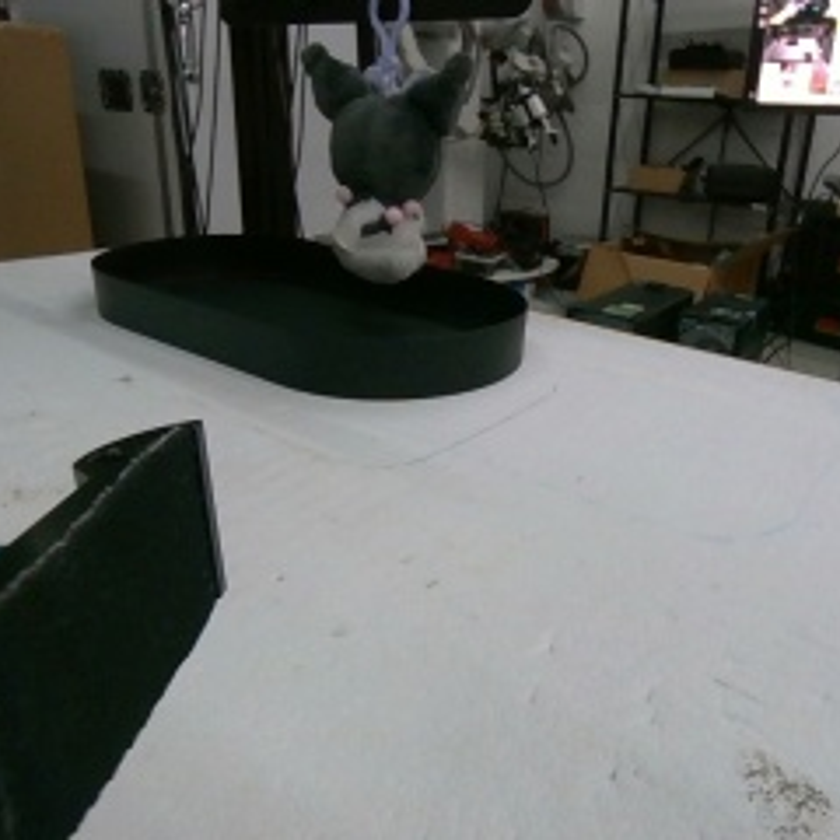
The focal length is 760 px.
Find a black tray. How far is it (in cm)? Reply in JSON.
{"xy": [169, 299], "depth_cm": 40.1}
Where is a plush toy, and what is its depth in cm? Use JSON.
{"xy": [390, 124], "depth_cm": 41.9}
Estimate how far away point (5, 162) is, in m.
1.53
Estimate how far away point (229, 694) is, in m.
0.18
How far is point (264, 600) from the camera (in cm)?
21.4
